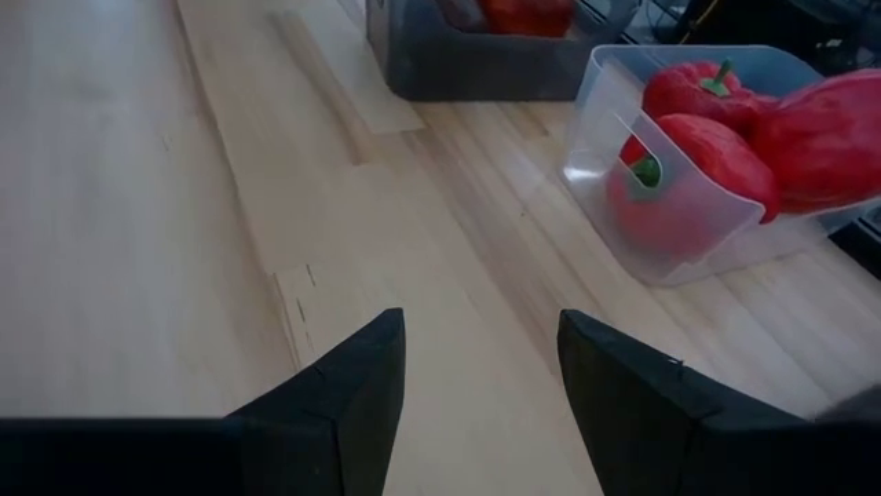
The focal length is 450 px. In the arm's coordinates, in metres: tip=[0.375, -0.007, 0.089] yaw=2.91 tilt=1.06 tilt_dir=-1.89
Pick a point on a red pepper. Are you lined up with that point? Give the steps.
Red pepper: pixel (815, 139)
Going straight down, the gripper lands at: (432, 450)
Offset right in the picture ≈ 0.199 m
Offset up in the picture ≈ 0.149 m
Picture right, in the arm's axes = (cos(yaw), sin(yaw)) = (cos(2.91), sin(2.91)) = (-0.973, 0.230)
Picture up, in the arm's axes = (-sin(yaw), cos(yaw)) = (-0.230, -0.973)
Move = offset right * picture right + offset up * picture up = 0.199 * (-0.973, 0.230) + 0.149 * (-0.230, -0.973) = (-0.228, -0.099) m
Goal = tip + move = (0.375, -0.007) + (-0.228, -0.099) = (0.147, -0.106) m
Distance to move = sqrt((-0.228)^2 + (-0.099)^2) = 0.249 m
Lined up (within 0.02 m)? 0.249 >= 0.02, so no
